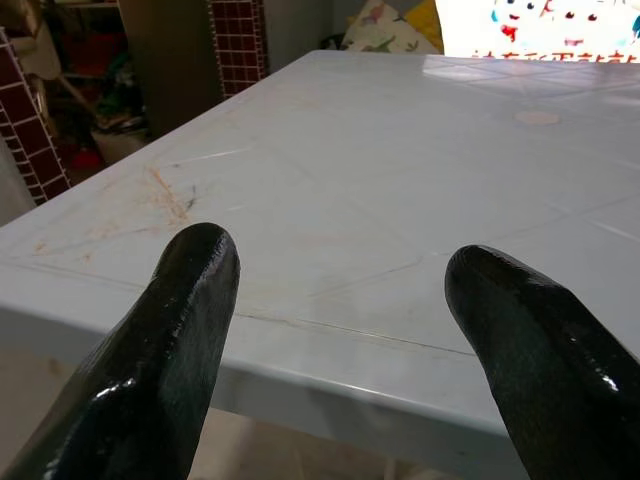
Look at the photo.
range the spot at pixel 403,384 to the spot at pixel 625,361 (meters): 0.11
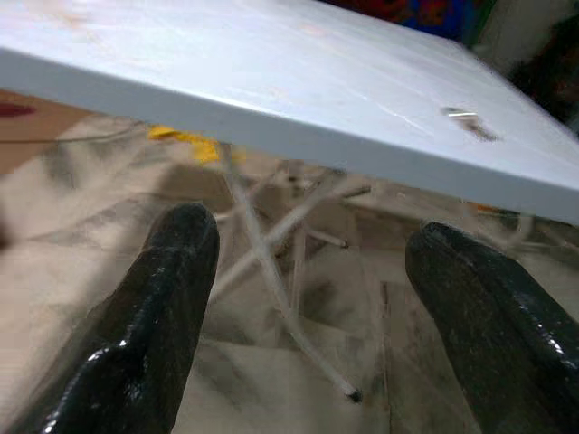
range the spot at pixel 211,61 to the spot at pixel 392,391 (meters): 0.85
